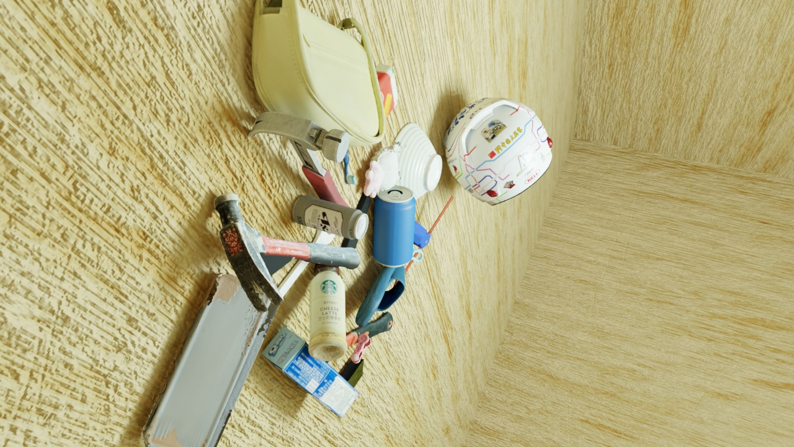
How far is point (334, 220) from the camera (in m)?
0.80
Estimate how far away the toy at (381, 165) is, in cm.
102.4
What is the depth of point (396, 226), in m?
1.05
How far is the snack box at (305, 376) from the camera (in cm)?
92.4
